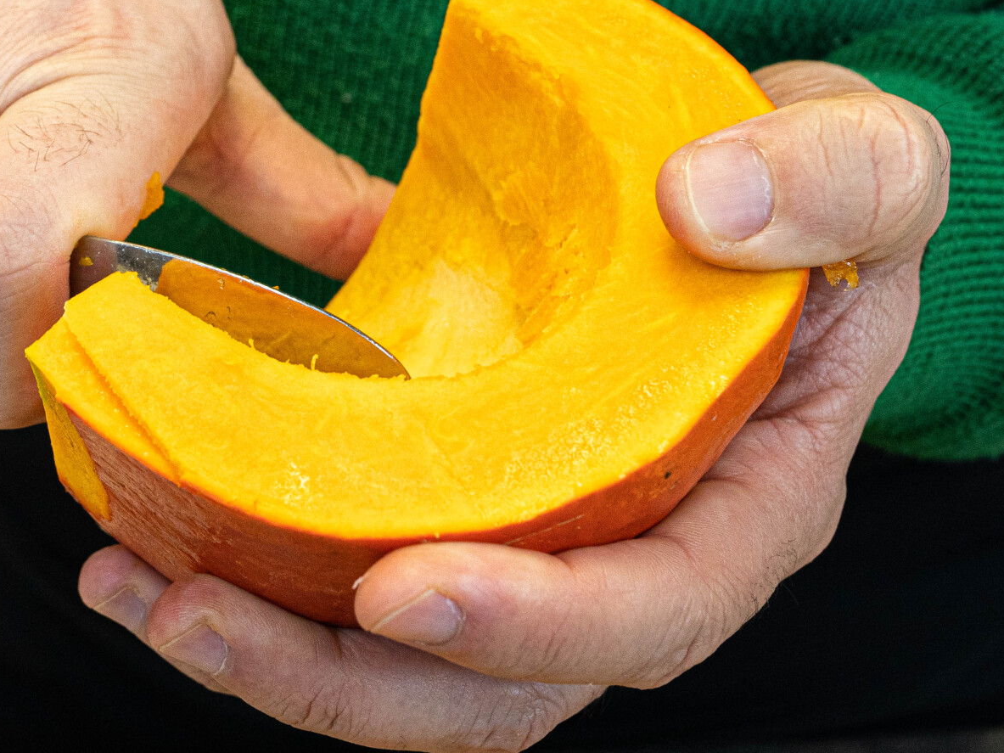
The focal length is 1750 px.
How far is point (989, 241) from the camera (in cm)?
40.8
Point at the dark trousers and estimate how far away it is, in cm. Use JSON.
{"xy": [800, 665], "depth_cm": 53.5}
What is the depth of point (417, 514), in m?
0.300
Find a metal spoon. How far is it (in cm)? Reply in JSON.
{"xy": [162, 271], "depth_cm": 33.5}
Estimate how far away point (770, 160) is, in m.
0.309
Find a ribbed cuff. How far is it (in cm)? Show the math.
Location: (978, 245)
Edges: (974, 16), (983, 453)
Size in pixels = √((983 - 974)² + (453 - 16)²) = 437 px
True size ≈ 10.4 cm
Depth = focal length × true size / size in pixels = 1750 × 10.4 / 437 = 41.6 cm
